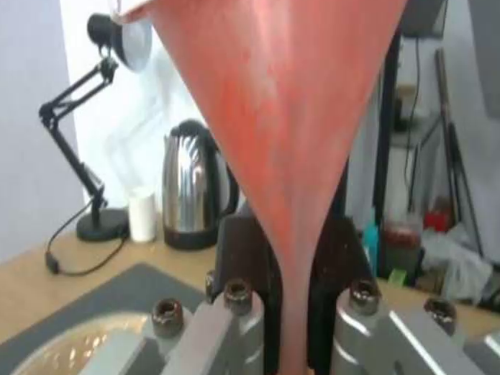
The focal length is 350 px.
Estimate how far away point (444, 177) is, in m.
2.717
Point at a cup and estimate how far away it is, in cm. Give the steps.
Pixel: (142, 204)
Opposite edges: (129, 215), (156, 215)
Span in pixels = 156 − 129 = 27 px
Physical span ≈ 6.9 cm
Depth = focal length × physical span / span in pixels = 350 × 6.9 / 27 = 89.4 cm
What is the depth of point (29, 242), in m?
1.258
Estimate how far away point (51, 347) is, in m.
0.478
